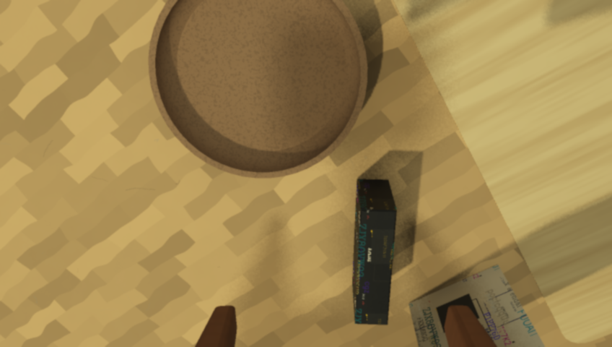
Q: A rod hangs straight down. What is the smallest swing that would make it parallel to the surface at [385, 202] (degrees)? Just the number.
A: 0
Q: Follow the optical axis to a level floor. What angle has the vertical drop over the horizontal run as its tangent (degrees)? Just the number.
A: 68
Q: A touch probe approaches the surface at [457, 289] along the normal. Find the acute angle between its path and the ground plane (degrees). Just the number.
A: 0
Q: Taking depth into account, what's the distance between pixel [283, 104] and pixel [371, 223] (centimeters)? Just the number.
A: 8.1
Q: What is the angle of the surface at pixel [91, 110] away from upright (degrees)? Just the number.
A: 90
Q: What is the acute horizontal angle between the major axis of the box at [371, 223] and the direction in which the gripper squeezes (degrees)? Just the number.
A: 90
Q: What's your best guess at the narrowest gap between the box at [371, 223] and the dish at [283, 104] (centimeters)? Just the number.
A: 2.8
